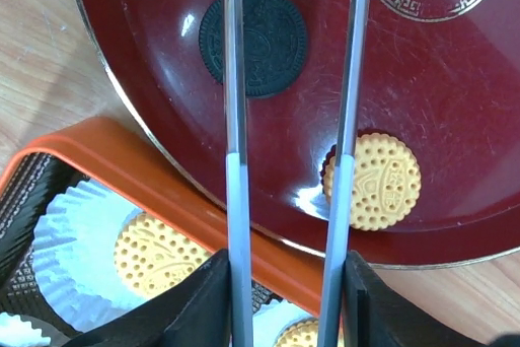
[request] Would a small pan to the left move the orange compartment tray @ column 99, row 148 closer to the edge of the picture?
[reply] no
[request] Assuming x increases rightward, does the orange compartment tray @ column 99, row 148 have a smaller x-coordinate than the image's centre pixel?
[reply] yes
